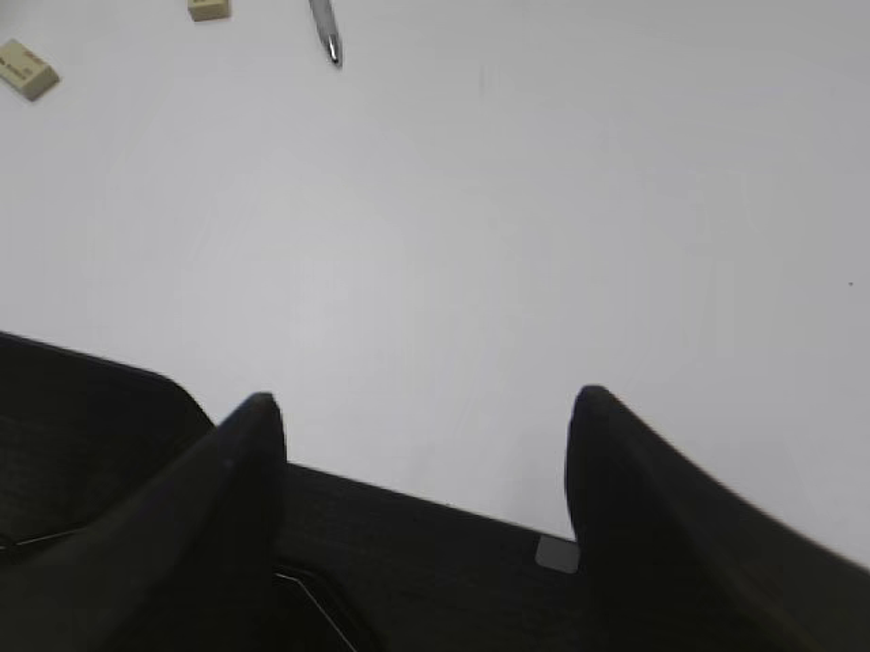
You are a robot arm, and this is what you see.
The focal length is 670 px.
> Which way should the gripper move sideways to bump into the yellow eraser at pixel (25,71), right or left, from the camera's view?
Left.
> If the gripper moved a little to the left in this view, would it get closer to the yellow eraser?
Yes.
